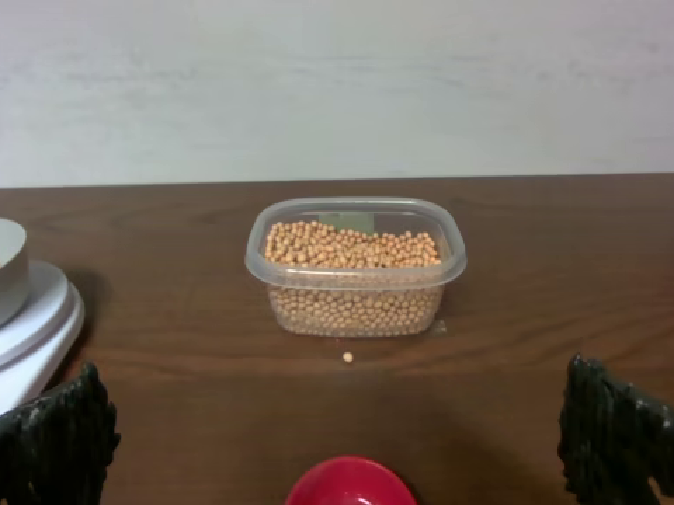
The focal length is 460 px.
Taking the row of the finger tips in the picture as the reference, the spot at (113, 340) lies above it.
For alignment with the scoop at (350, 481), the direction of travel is right.
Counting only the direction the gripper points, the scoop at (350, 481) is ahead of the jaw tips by 0.08 metres.
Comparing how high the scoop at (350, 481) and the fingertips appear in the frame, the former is lower.
